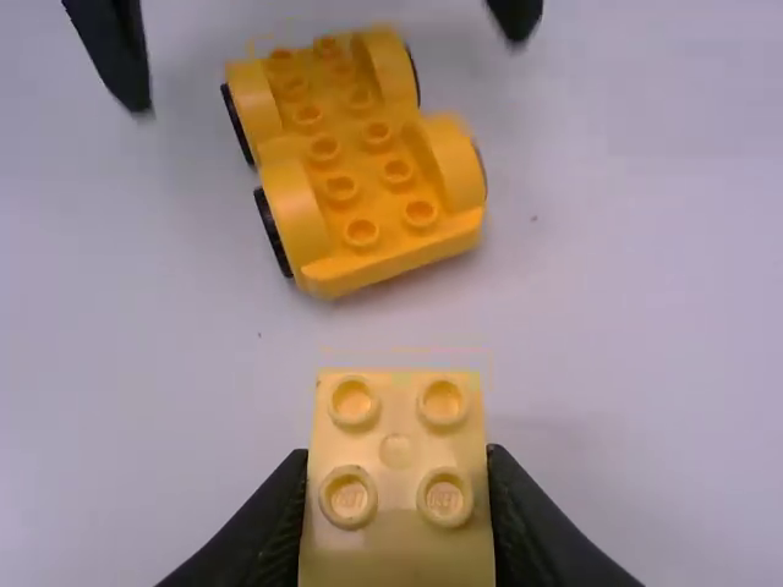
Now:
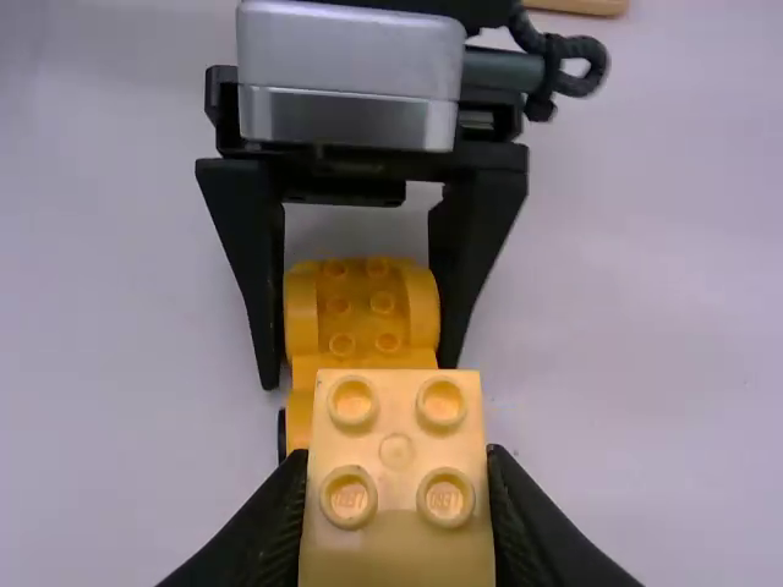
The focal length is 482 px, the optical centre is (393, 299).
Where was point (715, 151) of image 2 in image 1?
out of view
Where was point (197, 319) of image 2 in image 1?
[156, 149]
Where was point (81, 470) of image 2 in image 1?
[48, 303]
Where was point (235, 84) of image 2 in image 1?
moved
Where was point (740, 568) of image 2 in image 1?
out of view
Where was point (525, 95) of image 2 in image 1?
moved
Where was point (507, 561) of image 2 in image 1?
on the gripper
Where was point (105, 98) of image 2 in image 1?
out of view
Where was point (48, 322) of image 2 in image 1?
out of view
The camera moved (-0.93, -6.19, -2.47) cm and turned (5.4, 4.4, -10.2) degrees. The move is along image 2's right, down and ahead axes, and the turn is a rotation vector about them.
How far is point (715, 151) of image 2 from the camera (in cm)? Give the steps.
In image 1: out of view, so can't triangulate
Estimated depth ≈ 31.0 cm
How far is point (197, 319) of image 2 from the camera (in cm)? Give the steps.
In image 1: (156, 149)
Lens distortion: small
Without the rotation = (156, 149) rotated by (-5.4, -4.4, 10.2) degrees = (143, 150)
Shift in y = 150 - 319 = -169 px
Pixels from centre = 150 - 299 = -149 px
Depth = (focal length × move down - pixels from centre × move ahead) / shift = (482 × (-6.19) - (-149) × (-2.47)) / (-169) = (-2983.58 - 368.03) / (-169) = -3351.61 / (-169) = 19.8 cm
